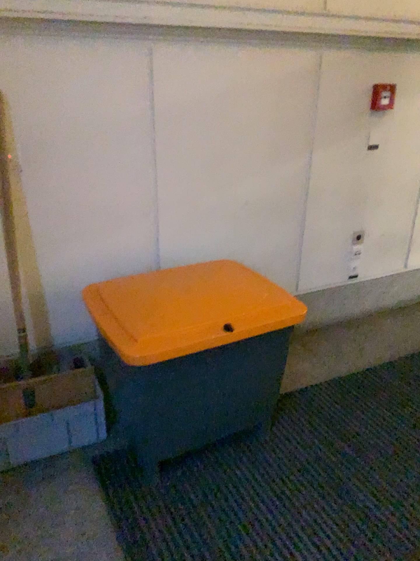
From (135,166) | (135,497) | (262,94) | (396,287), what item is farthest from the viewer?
(396,287)

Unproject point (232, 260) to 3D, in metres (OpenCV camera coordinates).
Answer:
(0.12, -0.07, 2.54)

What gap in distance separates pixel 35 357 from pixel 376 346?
1.98m

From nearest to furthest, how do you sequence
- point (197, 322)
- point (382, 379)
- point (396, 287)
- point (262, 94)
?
point (197, 322) < point (262, 94) < point (382, 379) < point (396, 287)

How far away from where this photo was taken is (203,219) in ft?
7.88

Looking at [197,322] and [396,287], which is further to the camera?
[396,287]

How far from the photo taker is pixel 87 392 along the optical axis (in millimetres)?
2105

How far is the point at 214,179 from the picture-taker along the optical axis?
2.35 m

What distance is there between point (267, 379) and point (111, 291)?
0.74 metres

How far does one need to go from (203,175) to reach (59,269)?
83 centimetres

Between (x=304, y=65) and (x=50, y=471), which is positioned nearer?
(x=50, y=471)

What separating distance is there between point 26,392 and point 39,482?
0.37 meters

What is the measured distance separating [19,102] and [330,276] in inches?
79.7

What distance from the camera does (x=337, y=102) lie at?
8.25 feet

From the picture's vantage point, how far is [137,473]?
192 cm

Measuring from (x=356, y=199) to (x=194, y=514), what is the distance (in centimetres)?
198

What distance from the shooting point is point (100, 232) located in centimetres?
217

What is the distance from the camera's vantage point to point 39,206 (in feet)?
6.57

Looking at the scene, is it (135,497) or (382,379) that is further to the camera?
(382,379)

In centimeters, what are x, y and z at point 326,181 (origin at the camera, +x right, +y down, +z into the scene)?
(67, -53, 268)

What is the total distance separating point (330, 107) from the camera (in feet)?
8.22

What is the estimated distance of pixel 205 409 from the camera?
72.4 inches

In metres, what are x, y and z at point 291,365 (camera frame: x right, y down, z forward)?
(0.47, 0.53, 2.68)
